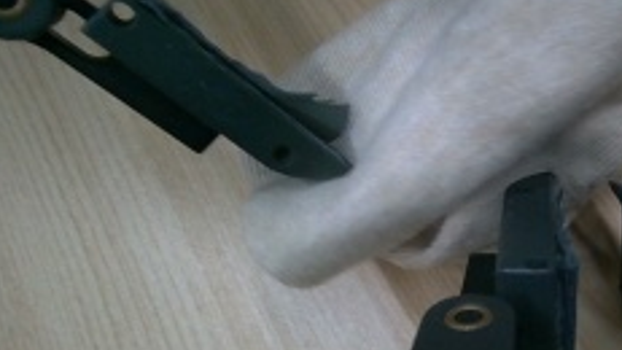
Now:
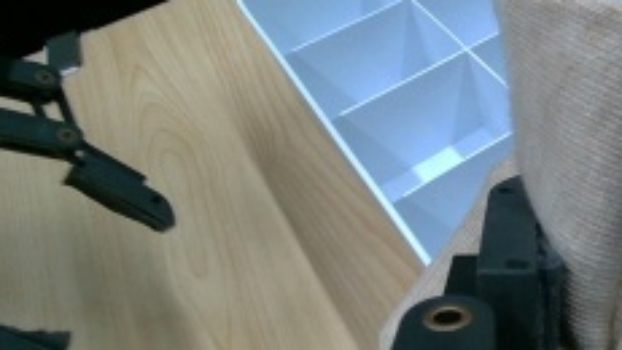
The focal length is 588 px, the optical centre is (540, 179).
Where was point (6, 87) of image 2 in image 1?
moved
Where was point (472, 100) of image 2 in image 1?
out of view
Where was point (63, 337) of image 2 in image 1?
moved
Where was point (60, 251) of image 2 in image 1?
out of view
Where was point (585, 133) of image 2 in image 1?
moved
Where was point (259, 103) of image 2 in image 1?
out of view
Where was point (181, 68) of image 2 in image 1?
out of view
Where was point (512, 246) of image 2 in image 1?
on the gripper
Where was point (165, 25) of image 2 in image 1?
out of view
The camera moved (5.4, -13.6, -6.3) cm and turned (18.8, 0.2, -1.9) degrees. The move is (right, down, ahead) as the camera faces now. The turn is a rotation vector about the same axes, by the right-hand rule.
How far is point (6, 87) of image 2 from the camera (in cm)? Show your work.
Match in image 1: it moved, so can't triangulate
Depth by eye ≈ 20.7 cm
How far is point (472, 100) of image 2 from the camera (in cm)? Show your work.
Match in image 1: out of view, so can't triangulate
Depth by eye ≈ 31.0 cm
